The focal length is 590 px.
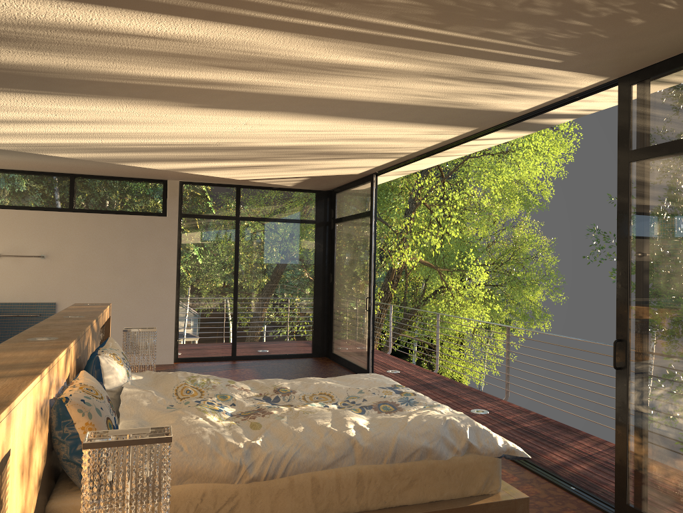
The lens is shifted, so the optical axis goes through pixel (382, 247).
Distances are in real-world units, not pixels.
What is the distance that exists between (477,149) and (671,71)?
322 centimetres

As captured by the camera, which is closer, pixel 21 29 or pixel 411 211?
pixel 21 29

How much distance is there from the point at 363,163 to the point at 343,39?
12.8ft

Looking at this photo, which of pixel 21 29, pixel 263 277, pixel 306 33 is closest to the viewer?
pixel 21 29

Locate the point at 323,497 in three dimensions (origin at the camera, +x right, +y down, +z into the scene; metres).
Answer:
(-0.26, 1.10, 2.60)

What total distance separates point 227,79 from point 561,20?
1.34 metres

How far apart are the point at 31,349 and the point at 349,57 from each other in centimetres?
191

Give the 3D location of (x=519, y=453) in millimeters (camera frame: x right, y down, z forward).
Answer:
(686, 1027, 2951)

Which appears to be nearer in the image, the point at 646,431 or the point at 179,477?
the point at 179,477

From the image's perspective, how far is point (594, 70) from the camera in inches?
122

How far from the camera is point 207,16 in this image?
176cm

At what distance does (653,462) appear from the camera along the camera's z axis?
10.1 ft

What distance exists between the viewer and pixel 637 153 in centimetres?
322

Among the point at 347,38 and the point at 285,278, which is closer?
the point at 347,38

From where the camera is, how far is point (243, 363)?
320 inches

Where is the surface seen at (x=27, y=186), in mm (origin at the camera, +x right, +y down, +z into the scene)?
(-4486, -776, 7436)

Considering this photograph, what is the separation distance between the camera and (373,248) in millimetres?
7108

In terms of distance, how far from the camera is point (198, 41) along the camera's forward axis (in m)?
1.96

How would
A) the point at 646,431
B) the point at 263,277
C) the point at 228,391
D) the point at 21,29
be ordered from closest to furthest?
the point at 21,29
the point at 646,431
the point at 228,391
the point at 263,277

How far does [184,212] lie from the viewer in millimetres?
8132

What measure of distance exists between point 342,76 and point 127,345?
3012mm

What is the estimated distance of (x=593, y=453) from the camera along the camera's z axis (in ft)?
14.5

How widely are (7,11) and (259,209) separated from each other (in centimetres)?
699
